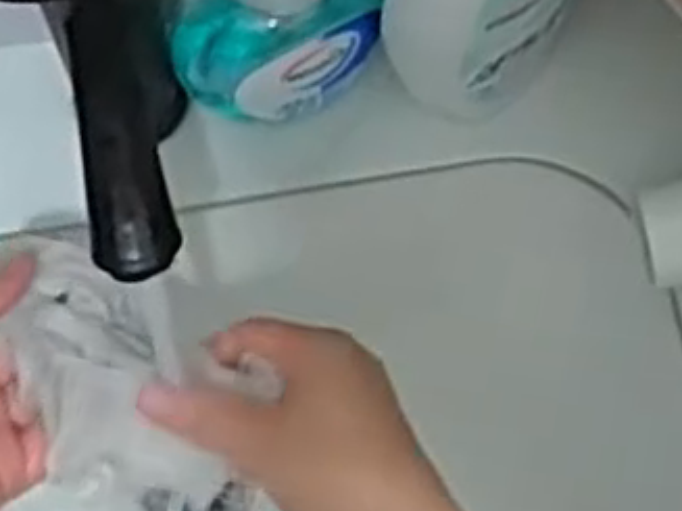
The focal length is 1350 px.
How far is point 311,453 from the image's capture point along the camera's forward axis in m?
0.49

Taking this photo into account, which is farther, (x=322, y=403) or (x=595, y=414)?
(x=595, y=414)

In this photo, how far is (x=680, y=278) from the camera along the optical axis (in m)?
0.56

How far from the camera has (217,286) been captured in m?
0.65

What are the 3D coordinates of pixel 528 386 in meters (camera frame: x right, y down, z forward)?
(0.103, 0.071, 0.754)

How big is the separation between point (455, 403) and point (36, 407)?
32.2 centimetres

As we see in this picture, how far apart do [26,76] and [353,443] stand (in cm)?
24.2

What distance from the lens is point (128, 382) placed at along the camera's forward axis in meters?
0.52

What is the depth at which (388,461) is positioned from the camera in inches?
19.05

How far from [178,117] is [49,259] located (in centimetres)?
10.5

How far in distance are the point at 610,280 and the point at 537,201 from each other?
2.59 inches

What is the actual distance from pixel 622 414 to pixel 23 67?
0.35m

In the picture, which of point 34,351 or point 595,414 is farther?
point 595,414

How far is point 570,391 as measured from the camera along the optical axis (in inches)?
28.89

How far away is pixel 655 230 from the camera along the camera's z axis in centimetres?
55.7

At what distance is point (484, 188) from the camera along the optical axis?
30.63 inches

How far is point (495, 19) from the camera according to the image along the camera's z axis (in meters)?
0.50

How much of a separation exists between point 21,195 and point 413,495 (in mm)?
252

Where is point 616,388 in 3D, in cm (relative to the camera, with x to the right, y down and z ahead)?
(14.1, 6.8, 71.0)

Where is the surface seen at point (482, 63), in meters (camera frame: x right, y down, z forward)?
(0.056, -0.076, 0.532)
